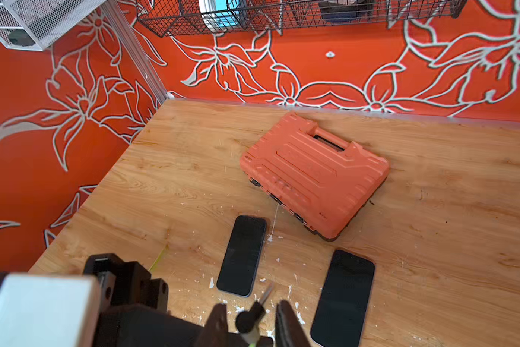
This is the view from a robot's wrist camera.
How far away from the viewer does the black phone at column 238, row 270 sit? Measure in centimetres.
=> roughly 48.4 cm
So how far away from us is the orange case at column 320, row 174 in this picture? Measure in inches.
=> roughly 19.5 in
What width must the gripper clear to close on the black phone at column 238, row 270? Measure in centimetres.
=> roughly 7.0 cm
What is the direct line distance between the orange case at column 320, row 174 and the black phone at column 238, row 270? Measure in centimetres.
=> roughly 23.8 cm
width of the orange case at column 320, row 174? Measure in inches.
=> roughly 10.2 in
